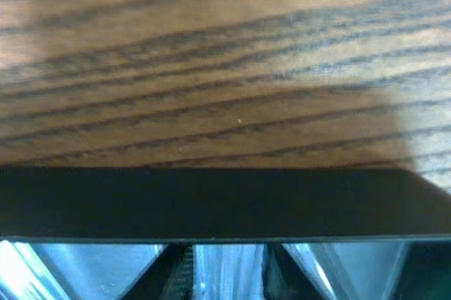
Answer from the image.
**Is it an upward or downward move in the gripper's image to point at the tube at pixel column 228, row 282?**
down

**By how much should the gripper move forward to bring its tips level with the tube at pixel column 228, row 282 in metres? Number only.**
0.021

